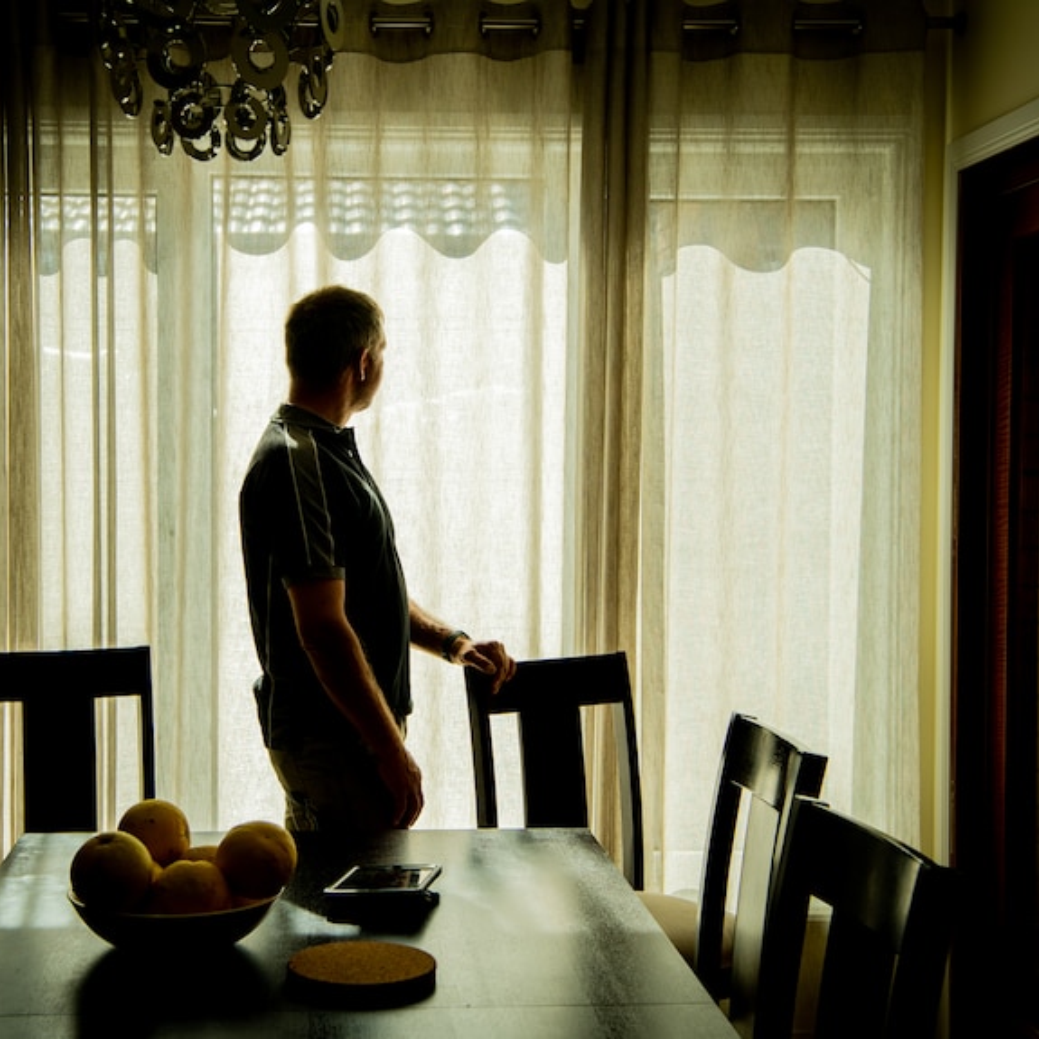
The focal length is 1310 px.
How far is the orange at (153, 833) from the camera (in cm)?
163.5
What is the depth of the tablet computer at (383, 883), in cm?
179.7
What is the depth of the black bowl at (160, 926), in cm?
150.6
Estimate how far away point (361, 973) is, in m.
1.488
